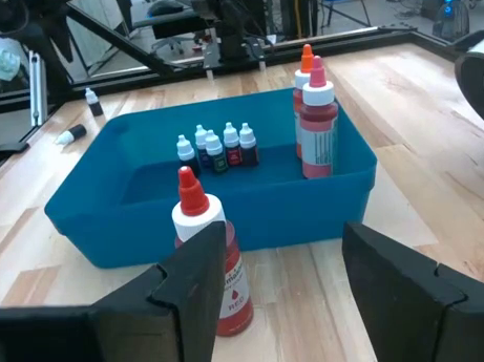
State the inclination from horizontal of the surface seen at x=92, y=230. 83°.
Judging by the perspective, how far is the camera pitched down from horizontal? 34°.
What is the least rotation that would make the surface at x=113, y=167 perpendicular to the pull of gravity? 86°.
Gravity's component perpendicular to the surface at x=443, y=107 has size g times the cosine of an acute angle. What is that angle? 0°.
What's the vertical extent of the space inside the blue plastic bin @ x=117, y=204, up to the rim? 0.069 m.
